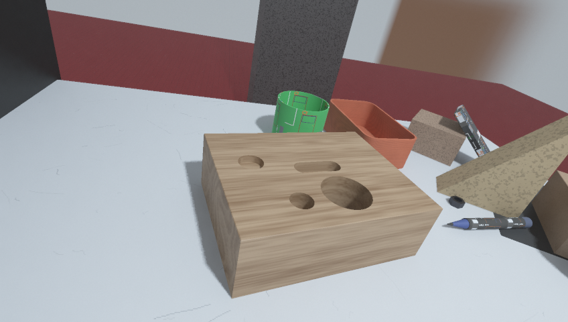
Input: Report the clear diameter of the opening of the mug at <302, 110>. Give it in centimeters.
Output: 7 cm
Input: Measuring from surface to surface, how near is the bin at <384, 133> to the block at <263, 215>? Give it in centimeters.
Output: 4 cm
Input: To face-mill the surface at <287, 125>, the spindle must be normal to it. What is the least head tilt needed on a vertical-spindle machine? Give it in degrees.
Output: 90 degrees
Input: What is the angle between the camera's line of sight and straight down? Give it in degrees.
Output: 59 degrees
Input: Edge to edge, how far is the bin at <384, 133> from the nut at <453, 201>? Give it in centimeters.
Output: 8 cm
